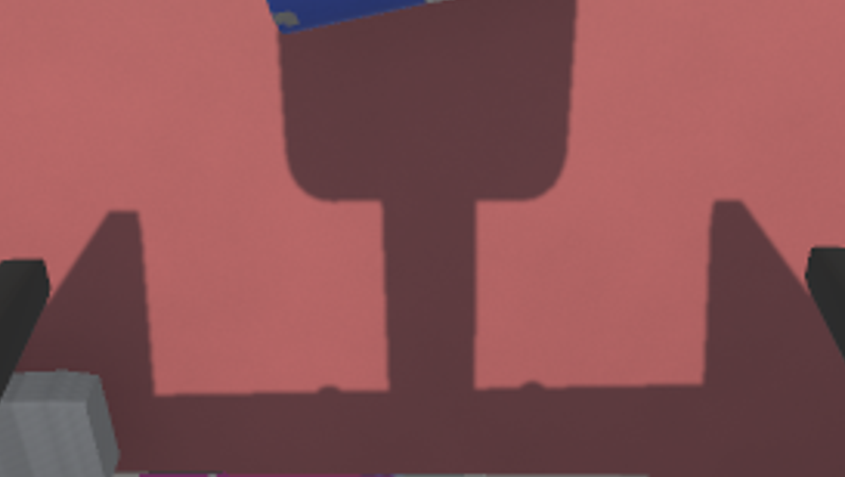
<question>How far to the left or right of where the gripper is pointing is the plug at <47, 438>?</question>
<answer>6.9 cm left</answer>
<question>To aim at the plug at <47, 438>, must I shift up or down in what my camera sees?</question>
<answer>down</answer>
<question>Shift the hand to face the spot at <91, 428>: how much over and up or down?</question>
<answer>6.1 cm left, 5.8 cm down</answer>
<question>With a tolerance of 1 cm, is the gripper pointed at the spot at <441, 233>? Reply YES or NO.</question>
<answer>NO</answer>
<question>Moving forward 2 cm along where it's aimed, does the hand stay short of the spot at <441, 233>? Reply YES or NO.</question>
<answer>YES</answer>
